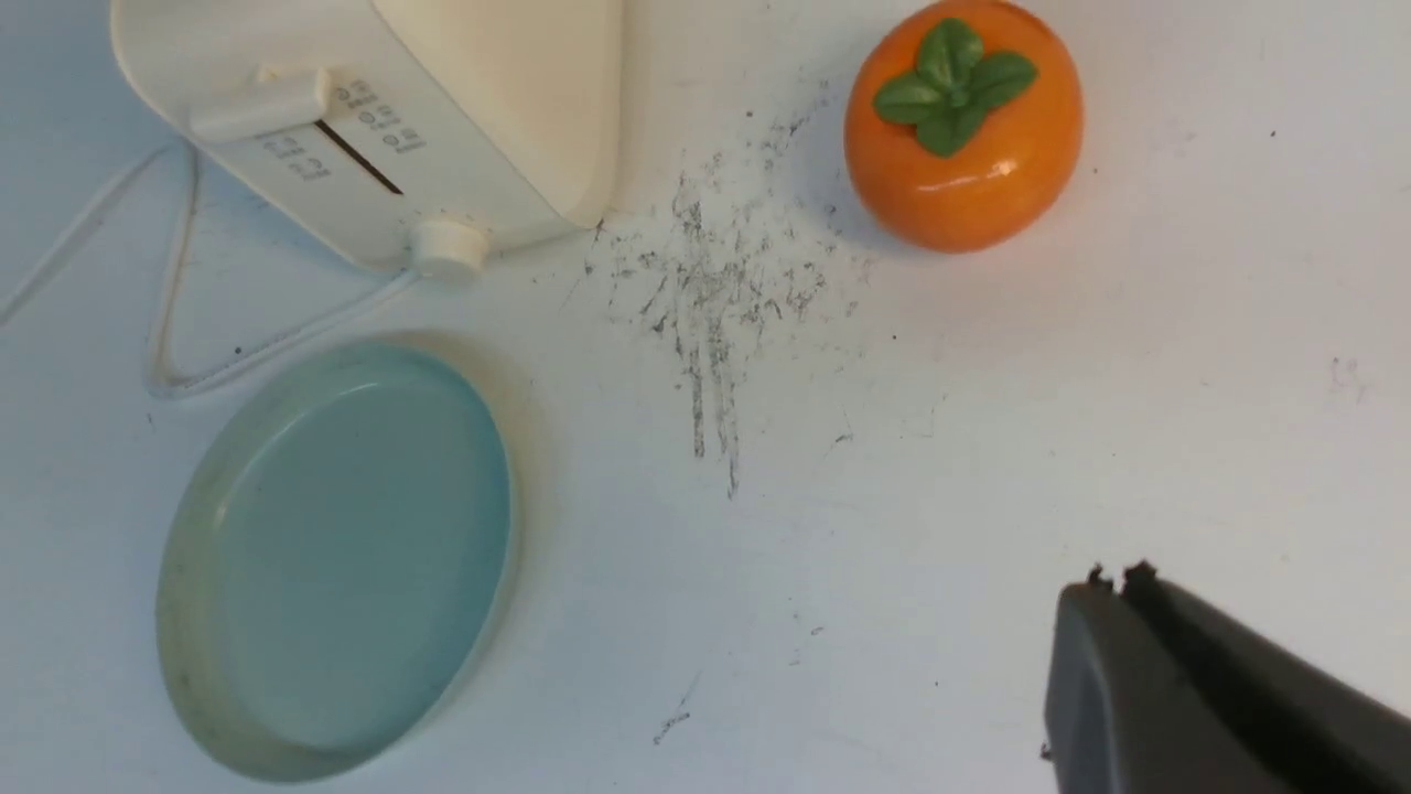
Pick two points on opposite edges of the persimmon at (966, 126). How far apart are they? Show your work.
Physical size ≈ 8.1 cm
Edges: (844, 126), (1083, 126)
Size in the image = 1083 - 844 = 239 px
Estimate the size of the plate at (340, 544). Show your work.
Physical size ≈ 19.0 cm
Edges: (193, 737), (474, 390)
Size in the image = sqrt((474 - 193)^2 + (737 - 390)^2) = 447 px
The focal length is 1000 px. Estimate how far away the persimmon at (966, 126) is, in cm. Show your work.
Distance from the camera = focal length * physical size / size in the image = 1000 * 8.1 / 239 = 33.9 cm
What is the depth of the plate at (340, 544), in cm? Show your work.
Distance from the camera = focal length * physical size / size in the image = 1000 * 19.0 / 447 = 42.5 cm
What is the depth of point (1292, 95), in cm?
35.5
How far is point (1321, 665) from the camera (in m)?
0.296
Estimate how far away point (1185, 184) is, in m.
0.359
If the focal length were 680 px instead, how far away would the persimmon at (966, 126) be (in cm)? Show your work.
Distance from the camera = focal length * physical size / size in the image = 680 * 8.1 / 239 = 23.0 cm
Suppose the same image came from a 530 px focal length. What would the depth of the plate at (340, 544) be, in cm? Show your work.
Distance from the camera = focal length * physical size / size in the image = 530 * 19.0 / 447 = 22.5 cm
